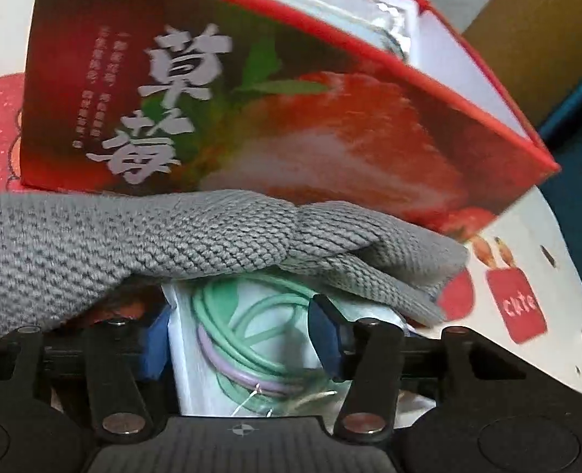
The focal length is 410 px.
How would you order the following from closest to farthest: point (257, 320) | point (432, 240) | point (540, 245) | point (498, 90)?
point (257, 320) < point (432, 240) < point (498, 90) < point (540, 245)

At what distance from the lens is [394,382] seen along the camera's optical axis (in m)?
0.075

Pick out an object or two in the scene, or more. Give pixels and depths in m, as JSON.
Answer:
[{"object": "grey knitted cloth", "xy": [141, 243], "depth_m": 0.124}, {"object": "red strawberry box", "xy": [251, 102], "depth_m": 0.154}]

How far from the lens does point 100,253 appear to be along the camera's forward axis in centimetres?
11.6

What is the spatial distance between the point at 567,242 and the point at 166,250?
2.128 feet

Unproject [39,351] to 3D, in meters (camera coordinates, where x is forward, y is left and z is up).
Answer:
(0.075, 0.054, -0.027)

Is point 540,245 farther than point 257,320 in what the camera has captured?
Yes

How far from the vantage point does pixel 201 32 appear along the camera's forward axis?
12.5 centimetres

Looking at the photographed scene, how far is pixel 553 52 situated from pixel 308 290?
2.422 ft

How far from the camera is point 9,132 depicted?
0.181 metres

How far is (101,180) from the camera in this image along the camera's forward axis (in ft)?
0.581

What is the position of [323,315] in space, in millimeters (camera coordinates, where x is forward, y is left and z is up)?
(127, -10, -25)

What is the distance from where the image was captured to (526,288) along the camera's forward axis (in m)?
0.386

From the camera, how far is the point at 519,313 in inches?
13.83

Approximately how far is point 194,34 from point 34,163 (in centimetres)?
10.0

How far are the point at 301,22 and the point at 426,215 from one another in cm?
15.6

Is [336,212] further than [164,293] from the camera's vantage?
Yes

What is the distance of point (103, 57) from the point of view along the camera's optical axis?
12.4cm
